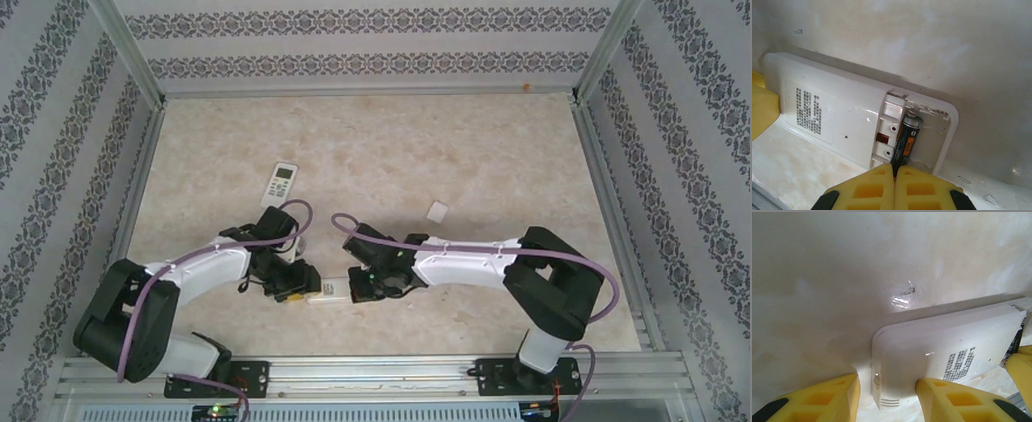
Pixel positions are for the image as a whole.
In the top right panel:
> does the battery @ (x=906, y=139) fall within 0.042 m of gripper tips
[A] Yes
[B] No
[A]
